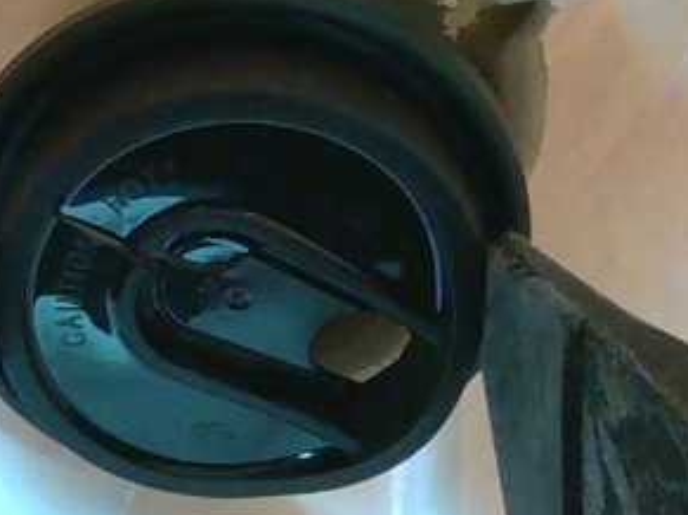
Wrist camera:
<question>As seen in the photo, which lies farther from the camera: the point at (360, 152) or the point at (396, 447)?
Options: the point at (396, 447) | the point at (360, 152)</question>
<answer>the point at (396, 447)</answer>
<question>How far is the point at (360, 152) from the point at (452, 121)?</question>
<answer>1.8 cm</answer>
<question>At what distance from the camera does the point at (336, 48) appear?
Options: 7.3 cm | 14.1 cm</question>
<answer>14.1 cm</answer>
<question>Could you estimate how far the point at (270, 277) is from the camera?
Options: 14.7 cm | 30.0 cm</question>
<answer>14.7 cm</answer>
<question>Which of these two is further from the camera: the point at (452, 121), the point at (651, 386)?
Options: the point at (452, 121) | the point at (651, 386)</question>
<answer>the point at (452, 121)</answer>
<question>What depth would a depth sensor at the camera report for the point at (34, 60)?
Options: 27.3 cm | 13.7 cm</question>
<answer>13.7 cm</answer>
